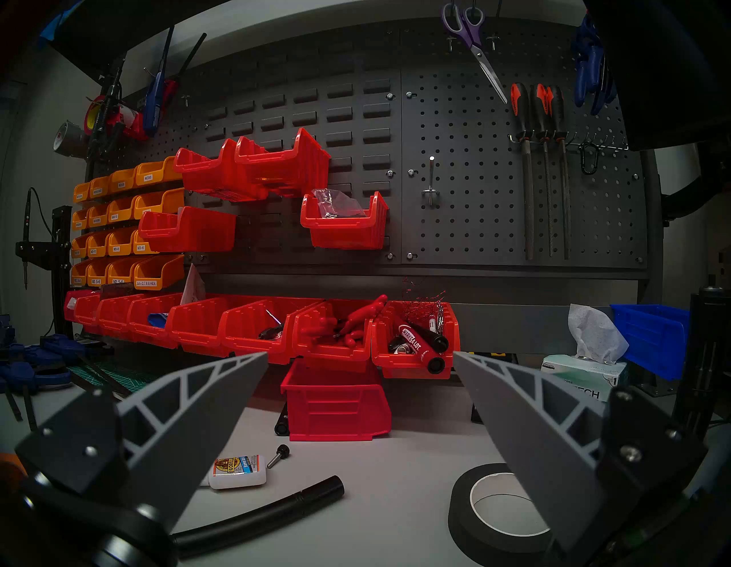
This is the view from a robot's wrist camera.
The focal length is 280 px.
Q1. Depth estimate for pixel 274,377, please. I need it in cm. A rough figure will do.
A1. 54 cm

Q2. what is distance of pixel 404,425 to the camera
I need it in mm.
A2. 374 mm

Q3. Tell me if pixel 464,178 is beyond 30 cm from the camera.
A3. yes

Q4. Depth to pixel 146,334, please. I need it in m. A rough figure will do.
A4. 0.41 m

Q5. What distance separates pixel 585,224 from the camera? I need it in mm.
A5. 433 mm

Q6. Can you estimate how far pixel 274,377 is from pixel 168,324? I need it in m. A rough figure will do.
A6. 0.22 m

